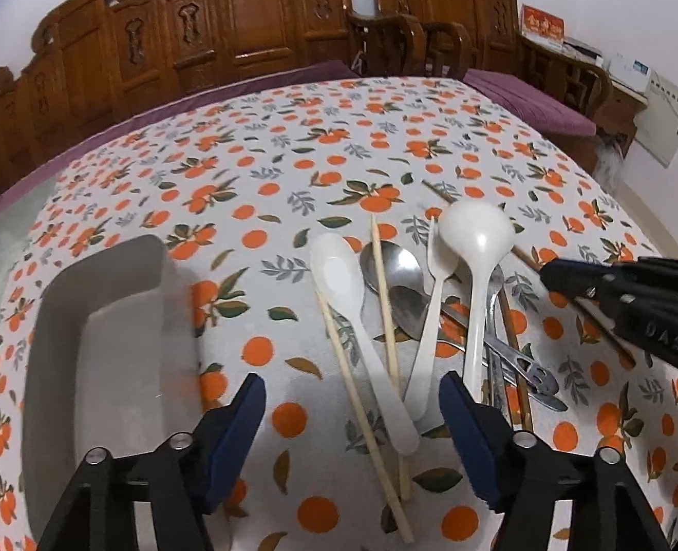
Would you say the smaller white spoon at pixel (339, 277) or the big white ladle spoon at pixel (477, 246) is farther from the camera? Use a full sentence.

As for the smaller white spoon at pixel (339, 277) and the big white ladle spoon at pixel (477, 246), the farther away is the smaller white spoon.

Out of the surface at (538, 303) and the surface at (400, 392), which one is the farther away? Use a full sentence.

From the camera's viewpoint, the farther of the surface at (538, 303) and the surface at (400, 392) is the surface at (538, 303).

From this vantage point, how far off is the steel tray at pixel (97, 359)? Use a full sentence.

The depth of the steel tray at pixel (97, 359) is 18 cm.

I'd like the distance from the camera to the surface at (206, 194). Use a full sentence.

Looking through the camera, the surface at (206, 194) is about 30 cm away.

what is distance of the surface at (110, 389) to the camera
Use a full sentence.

From where the picture was taken, the surface at (110, 389) is about 17 cm away.

